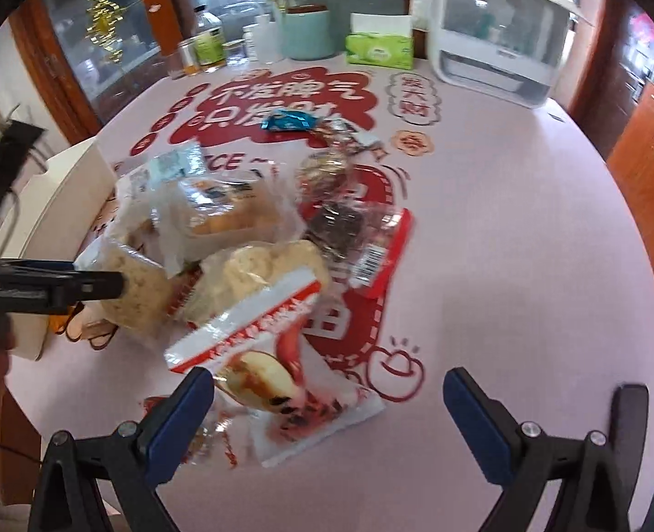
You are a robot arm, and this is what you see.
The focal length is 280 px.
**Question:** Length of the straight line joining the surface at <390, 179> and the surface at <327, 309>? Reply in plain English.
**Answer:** I'd say 0.154 metres.

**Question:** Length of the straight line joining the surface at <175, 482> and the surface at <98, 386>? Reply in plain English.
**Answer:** I'd say 0.119 metres.

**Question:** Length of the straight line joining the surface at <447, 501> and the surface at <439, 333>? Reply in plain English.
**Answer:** I'd say 0.126 metres.

